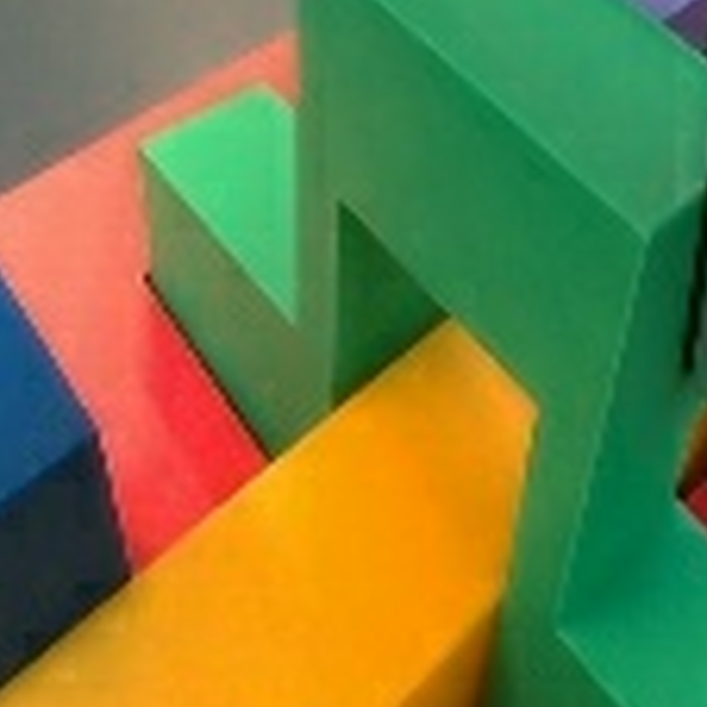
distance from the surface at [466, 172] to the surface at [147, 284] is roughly 0.112 meters
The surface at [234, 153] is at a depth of 0.190 meters.
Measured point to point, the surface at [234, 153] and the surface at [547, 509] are 0.091 meters apart.
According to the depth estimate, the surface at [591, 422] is 0.113 meters from the camera.
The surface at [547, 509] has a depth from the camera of 0.125 meters.
